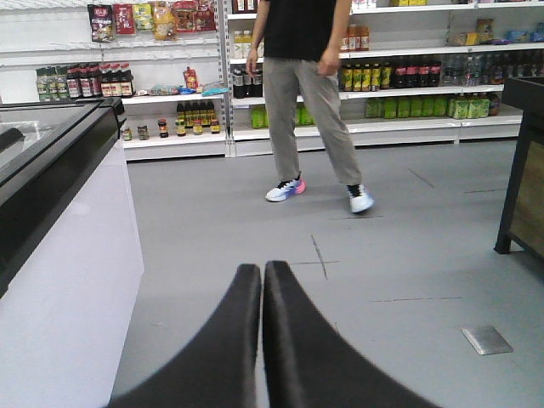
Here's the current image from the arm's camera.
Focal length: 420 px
Does the point at (415, 157) fall at a range of less than 20 ft from the camera? Return a boolean. Answer: True
Say the depth of the person at pixel (307, 93). Answer in feet. Leave out the unit. Answer: 6.8
In this picture, how far from the camera is the point at (336, 178)? Answer in feet. Leave out the unit. Answer: 8.9
Measure the point at (240, 131) to the person at pixel (307, 93), straight line. Answer in feet. Leave out the unit. Answer: 4.3
the depth at the point at (196, 127)? Answer in feet. Leave out the unit. Answer: 10.7
Need depth of the point at (292, 174) from the camera. Answer in feet. Leave out the unit. Answer: 8.1
the depth at the point at (279, 61)? Answer in feet. Leave out the unit. Answer: 6.9
